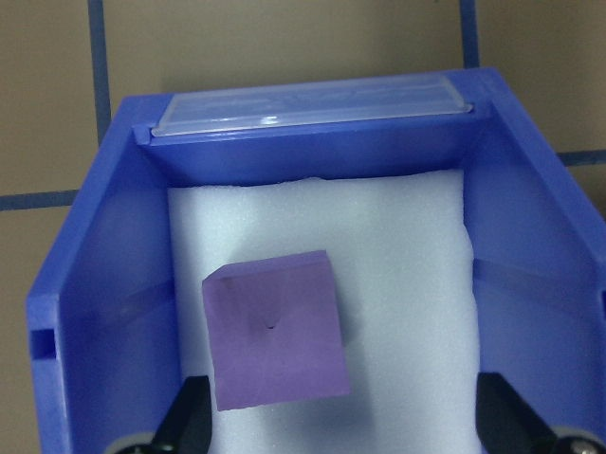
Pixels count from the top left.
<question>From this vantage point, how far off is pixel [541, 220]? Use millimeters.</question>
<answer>175</answer>
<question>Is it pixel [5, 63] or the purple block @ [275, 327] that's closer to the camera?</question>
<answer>purple block @ [275, 327]</answer>
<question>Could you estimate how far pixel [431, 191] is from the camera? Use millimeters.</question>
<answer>250</answer>
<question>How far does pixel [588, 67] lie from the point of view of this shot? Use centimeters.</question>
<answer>27.4</answer>
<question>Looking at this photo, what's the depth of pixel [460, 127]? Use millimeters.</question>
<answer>218</answer>
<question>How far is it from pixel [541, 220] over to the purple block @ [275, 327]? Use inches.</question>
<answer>4.7</answer>
